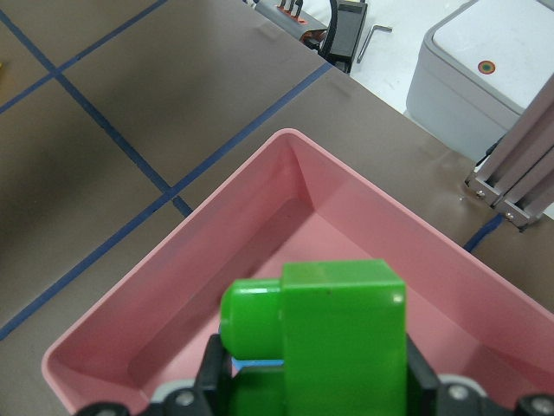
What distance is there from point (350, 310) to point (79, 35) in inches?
21.69

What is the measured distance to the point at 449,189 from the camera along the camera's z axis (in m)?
0.397

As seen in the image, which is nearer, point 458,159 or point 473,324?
point 473,324

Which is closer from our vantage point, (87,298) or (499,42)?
(87,298)

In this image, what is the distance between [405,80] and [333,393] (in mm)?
609

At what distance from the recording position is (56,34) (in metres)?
0.526

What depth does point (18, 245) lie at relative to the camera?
0.406m

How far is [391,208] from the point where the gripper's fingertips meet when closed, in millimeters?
156

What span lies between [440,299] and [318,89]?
0.261 m

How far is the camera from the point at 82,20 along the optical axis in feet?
1.749

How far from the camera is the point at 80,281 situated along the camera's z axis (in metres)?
0.386

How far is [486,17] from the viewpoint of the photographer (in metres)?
0.591

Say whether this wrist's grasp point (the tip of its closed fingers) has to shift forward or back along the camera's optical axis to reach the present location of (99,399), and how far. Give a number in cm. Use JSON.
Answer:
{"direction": "forward", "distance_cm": 11.7}

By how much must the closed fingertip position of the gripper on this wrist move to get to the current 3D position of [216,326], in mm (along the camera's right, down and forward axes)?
(-67, 47, 196)

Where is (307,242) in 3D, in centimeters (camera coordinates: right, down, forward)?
(2.7, 3.2, 38.2)

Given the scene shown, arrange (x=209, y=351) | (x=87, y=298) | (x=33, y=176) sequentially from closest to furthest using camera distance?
(x=209, y=351) < (x=87, y=298) < (x=33, y=176)

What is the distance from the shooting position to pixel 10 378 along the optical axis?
354mm

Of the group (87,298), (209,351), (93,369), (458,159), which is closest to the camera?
(209,351)

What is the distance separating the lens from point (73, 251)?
0.399 meters

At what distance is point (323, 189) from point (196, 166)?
0.152 metres

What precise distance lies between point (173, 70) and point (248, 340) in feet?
1.389

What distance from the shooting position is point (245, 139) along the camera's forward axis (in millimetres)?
439

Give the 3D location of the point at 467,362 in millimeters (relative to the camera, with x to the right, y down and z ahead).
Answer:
(155, 127, 330)

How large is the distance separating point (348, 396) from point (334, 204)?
0.237m

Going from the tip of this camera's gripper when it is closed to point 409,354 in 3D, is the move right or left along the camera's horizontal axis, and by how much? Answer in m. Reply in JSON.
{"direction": "right", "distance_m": 0.031}

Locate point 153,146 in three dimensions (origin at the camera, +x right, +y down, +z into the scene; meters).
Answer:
(-0.138, -0.067, 0.443)
